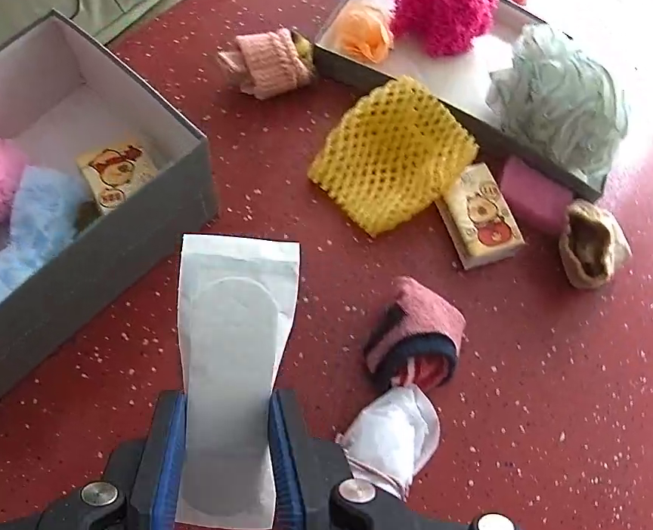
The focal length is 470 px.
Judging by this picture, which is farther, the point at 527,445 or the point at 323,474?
the point at 527,445

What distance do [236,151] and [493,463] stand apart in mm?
318

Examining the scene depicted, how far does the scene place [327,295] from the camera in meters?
0.338

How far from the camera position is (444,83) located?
41.8 cm

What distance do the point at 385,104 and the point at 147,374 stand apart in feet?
0.905

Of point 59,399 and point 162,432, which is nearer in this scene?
point 162,432

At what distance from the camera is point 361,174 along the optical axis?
0.368m

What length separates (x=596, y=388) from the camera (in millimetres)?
339

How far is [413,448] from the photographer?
269 mm

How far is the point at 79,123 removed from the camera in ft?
1.188

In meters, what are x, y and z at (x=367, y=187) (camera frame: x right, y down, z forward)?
(0.033, -0.060, 0.363)

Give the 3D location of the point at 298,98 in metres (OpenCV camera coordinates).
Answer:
(-0.021, -0.149, 0.399)

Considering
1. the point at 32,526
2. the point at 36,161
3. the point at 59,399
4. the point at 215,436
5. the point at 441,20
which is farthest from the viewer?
the point at 441,20

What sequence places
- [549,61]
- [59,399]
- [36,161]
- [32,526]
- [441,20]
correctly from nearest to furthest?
[32,526] → [59,399] → [549,61] → [36,161] → [441,20]

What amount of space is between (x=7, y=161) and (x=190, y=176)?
6.45 inches

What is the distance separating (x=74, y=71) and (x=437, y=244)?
0.355 metres

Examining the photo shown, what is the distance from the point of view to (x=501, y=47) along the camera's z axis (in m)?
0.452

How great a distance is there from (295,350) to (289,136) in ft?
0.590

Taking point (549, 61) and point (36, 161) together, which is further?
point (36, 161)

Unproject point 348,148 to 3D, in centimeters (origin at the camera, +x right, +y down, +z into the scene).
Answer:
(2.0, -9.1, 35.9)

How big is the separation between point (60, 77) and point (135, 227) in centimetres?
21.3

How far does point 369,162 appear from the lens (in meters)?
0.370

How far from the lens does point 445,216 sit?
0.364 metres
